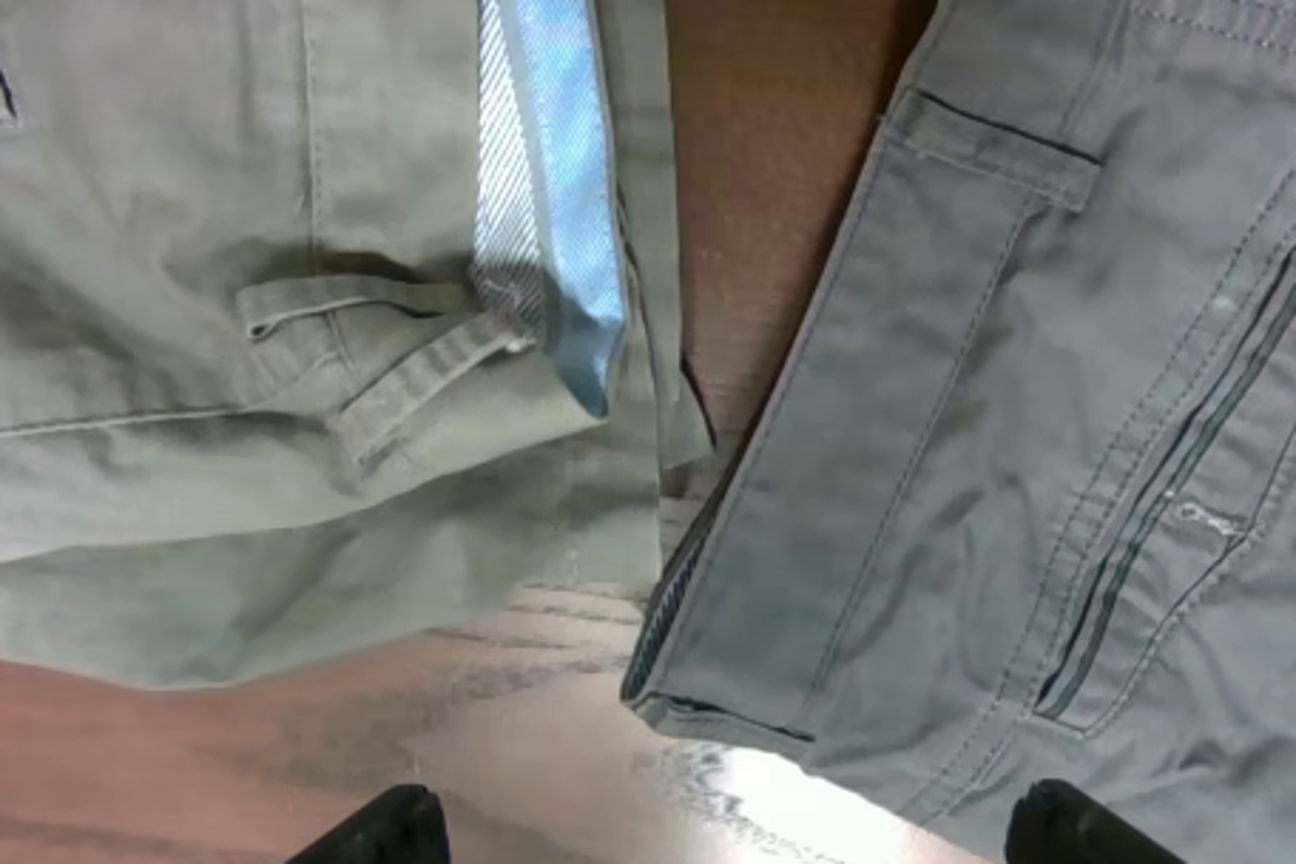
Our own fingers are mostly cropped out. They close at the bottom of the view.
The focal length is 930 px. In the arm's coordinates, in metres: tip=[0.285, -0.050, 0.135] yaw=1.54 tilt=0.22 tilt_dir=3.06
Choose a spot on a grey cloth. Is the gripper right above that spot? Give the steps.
Grey cloth: at (1163, 535)
Spot straight below the gripper: (721, 503)
Error right in the image ≈ 0.115 m
Error up in the image ≈ -0.007 m
Image right, in the arm's axes = (cos(yaw), sin(yaw)) = (cos(1.54), sin(1.54)) = (0.031, 1.000)
Image up, in the arm's axes = (-sin(yaw), cos(yaw)) = (-1.000, 0.031)
Move = error right × image right + error up × image up = 0.115 × (0.031, 1.000) + (-0.007) × (-1.000, 0.031) = (0.011, 0.115) m
New position = tip + move = (0.285, -0.050) + (0.011, 0.115) = (0.296, 0.065) m
Distance to move = √(0.011² + 0.115²) = 0.116 m
Lined up (within 0.02 m)? 0.116 ≥ 0.02, so no
